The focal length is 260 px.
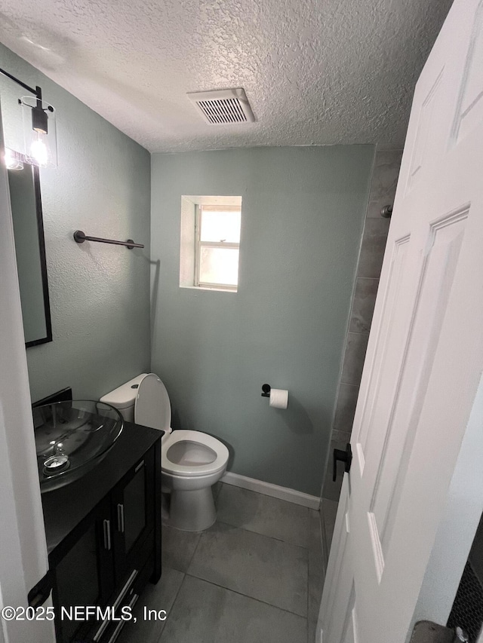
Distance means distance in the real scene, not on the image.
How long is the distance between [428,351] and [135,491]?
122 centimetres

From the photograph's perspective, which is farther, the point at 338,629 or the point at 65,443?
the point at 65,443

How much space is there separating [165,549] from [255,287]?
64.5 inches

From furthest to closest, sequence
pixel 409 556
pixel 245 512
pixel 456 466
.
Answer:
pixel 245 512 > pixel 409 556 > pixel 456 466

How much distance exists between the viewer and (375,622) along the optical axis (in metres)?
0.51

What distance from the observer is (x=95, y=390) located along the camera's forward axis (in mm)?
1499

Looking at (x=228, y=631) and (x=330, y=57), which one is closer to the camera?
(x=330, y=57)

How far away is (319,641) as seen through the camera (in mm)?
1061

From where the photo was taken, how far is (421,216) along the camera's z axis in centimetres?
56

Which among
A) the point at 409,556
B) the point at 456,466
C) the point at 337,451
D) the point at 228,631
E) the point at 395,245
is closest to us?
the point at 456,466

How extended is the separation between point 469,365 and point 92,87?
1.56 m

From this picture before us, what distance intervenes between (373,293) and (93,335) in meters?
1.58

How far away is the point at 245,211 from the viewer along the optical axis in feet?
5.25

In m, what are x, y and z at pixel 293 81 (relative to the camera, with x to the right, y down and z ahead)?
(0.19, -0.88, 0.97)

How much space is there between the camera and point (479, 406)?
0.30m

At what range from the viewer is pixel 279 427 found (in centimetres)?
180

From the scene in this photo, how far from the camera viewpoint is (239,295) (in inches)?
67.0

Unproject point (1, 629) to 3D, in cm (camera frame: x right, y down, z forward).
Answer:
(-44, 56, 48)

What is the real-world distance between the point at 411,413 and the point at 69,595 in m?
1.17

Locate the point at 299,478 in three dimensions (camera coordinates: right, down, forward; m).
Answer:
(0.40, 1.10, 1.85)

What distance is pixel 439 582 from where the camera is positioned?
1.16ft

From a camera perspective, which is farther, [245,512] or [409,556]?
[245,512]

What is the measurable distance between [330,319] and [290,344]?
29cm
